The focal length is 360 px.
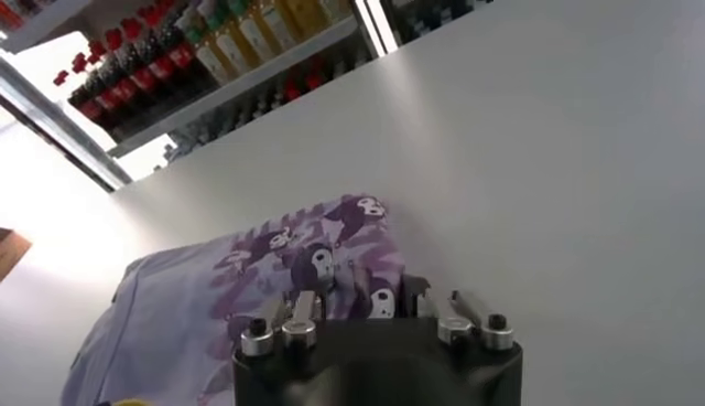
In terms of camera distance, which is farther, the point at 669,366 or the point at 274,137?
the point at 274,137

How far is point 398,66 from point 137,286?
347mm

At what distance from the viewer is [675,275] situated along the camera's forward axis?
15.6 cm

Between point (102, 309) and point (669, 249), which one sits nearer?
point (669, 249)

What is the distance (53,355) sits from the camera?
34.5 centimetres

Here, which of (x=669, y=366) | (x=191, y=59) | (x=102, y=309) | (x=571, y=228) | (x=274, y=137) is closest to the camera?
(x=669, y=366)

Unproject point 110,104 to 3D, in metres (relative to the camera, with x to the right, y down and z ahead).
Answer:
(-0.731, -0.298, 1.064)

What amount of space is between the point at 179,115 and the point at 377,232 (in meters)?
1.05

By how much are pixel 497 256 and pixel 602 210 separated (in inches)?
2.34

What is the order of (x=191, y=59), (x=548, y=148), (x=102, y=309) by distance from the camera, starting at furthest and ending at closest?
1. (x=191, y=59)
2. (x=102, y=309)
3. (x=548, y=148)

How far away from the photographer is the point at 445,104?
32.8 centimetres

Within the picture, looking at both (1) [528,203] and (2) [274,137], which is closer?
(1) [528,203]

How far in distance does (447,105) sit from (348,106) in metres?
0.13

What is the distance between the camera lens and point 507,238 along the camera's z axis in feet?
0.68

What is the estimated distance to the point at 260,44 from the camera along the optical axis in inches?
38.15

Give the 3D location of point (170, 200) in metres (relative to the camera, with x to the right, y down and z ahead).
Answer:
(-0.243, -0.006, 0.470)

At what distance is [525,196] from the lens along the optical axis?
21.9 centimetres

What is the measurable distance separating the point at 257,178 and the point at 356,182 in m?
0.14

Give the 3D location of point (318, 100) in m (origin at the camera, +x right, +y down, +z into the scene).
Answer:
(-0.048, -0.133, 0.465)

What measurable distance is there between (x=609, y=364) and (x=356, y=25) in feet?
3.08

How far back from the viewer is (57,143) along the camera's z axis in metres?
1.04

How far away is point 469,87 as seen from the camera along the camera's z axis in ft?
1.07

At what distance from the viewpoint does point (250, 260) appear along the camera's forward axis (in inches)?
9.81
